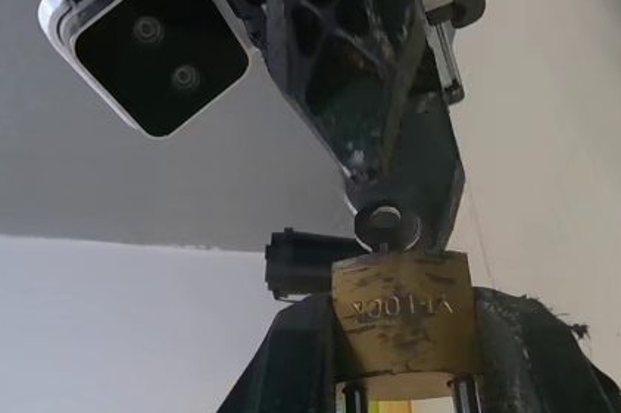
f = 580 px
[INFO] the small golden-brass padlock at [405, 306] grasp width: 2 cm
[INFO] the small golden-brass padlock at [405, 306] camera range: 9 cm
